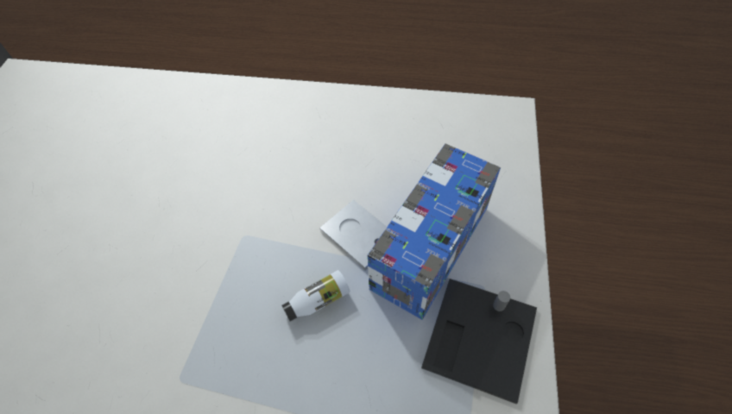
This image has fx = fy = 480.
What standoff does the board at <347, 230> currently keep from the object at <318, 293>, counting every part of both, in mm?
approximately 40 mm
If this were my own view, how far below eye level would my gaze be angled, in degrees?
approximately 57°
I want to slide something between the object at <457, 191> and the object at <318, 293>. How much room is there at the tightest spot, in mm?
approximately 33 mm
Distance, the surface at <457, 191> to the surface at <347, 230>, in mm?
approximately 219 mm
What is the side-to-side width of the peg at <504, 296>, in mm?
approximately 19 mm
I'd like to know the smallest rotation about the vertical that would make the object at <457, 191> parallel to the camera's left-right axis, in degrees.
approximately 58°
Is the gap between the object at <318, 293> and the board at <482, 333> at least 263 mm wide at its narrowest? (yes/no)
no
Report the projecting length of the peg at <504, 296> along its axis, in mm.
approximately 39 mm
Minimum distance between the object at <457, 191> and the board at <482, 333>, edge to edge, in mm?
approximately 5 mm
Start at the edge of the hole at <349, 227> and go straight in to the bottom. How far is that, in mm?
approximately 4 mm
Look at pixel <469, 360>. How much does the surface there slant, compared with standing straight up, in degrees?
approximately 90°
